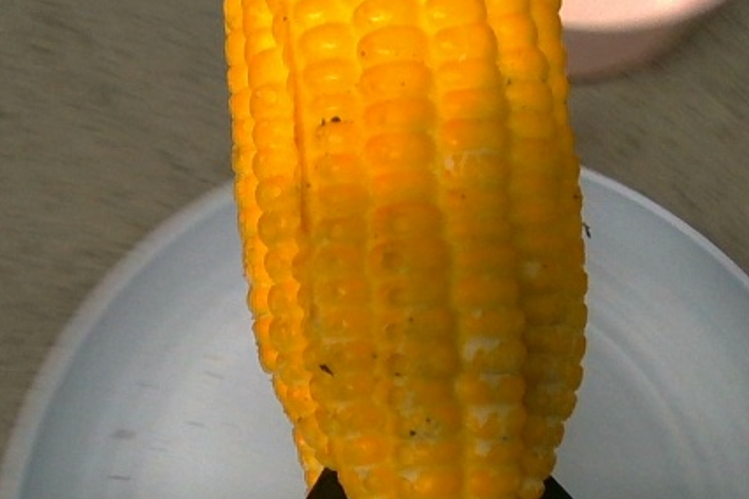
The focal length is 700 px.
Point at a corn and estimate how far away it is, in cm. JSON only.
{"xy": [407, 164], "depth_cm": 7.9}
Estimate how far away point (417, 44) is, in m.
0.081
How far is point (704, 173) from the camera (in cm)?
23.4
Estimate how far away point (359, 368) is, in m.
0.079
